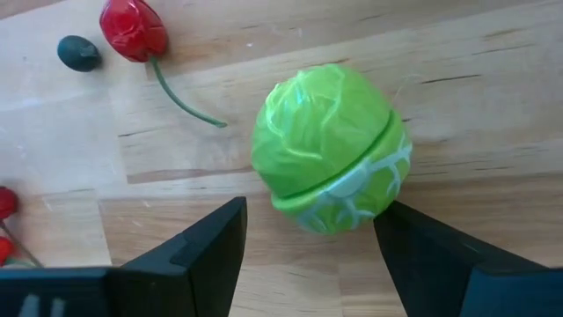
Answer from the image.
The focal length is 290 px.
1. Side offset from my fingertips to the green lettuce-like ball at (x=329, y=150)?
Right by 0.1 cm
2. Left or right of the claw is the green stem at (x=171, y=92)?
Left
3. What distance is the green lettuce-like ball at (x=329, y=150) from the camera at?
7.5 cm
